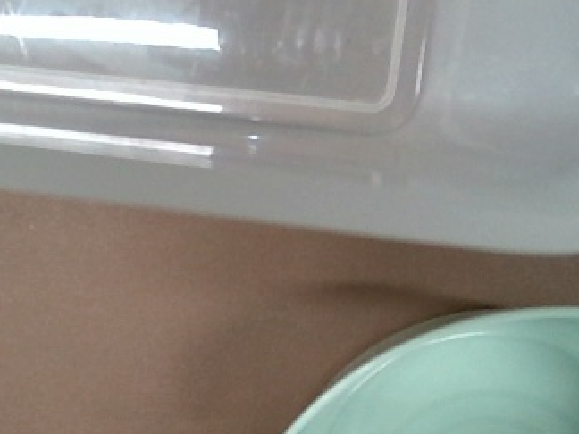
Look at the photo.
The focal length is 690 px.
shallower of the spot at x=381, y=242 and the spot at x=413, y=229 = spot at x=413, y=229
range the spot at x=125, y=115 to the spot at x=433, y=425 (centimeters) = 10.2
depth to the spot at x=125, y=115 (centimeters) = 15.6
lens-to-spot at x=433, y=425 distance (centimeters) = 16.3
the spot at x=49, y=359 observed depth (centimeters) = 16.2
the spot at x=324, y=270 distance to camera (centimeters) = 16.0
